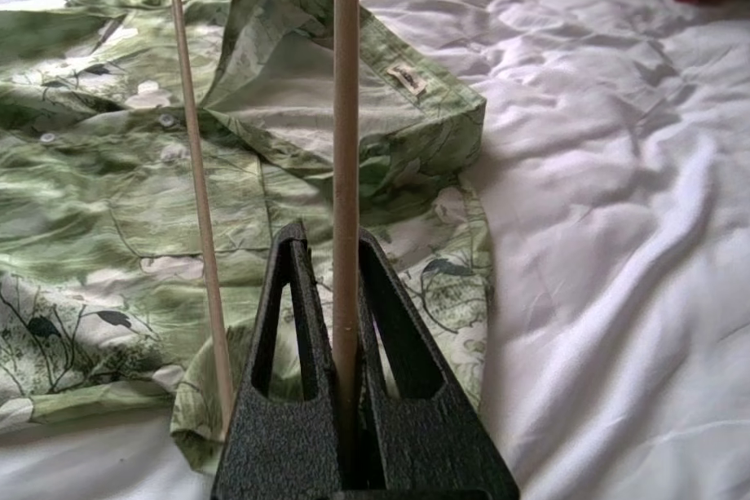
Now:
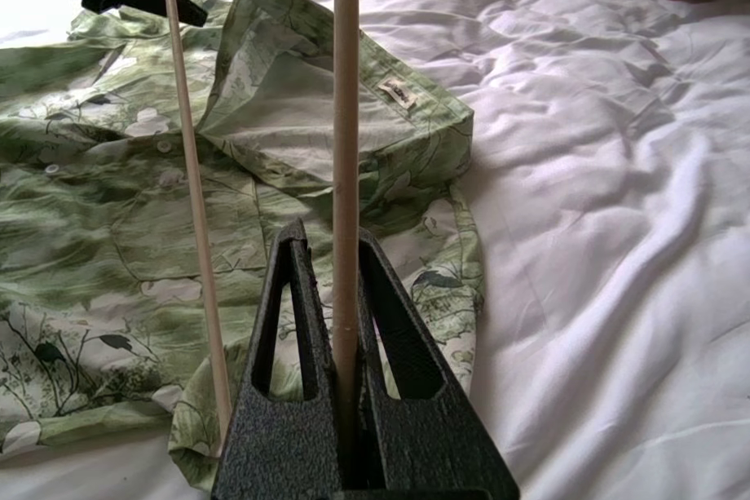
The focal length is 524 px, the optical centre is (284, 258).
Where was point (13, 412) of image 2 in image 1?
[3, 387]
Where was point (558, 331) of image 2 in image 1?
[567, 324]
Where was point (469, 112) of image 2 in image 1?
[481, 101]
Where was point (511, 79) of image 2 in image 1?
[520, 72]
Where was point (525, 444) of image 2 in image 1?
[535, 437]
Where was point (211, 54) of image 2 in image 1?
[215, 29]
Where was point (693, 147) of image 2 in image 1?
[700, 148]
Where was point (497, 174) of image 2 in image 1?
[507, 165]
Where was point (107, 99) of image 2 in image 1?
[106, 70]
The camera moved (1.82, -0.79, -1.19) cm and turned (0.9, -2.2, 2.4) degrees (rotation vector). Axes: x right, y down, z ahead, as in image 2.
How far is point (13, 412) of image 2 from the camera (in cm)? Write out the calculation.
Same point in image 1: (3, 387)
Lens distortion: small
With the camera's turn undone = (3, 387) rotated by (-0.9, 2.2, -2.4) degrees = (33, 404)
Parallax in x = 33 − 13 = 20 px
Pixels from centre = 33 − 284 = -251 px
Depth = (focal length × move right − pixels from centre × move ahead) / parallax = (524 × 1.82 − (-251) × (-1.19)) / 20 = (953.68 − 298.69) / 20 = 654.99 / 20 = 32.7 cm
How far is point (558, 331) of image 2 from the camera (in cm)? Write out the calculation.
Same point in image 1: (567, 324)
Lens distortion: small
With the camera's turn undone = (567, 324) rotated by (-0.9, 2.2, -2.4) degrees = (597, 321)
Parallax in x = 597 − 558 = 39 px
Pixels from centre = 597 − 284 = 313 px
Depth = (focal length × move right − pixels from centre × move ahead) / parallax = (524 × 1.82 − 313 × (-1.19)) / 39 = (953.68 − (-372.47)) / 39 = 1326.15 / 39 = 34.0 cm
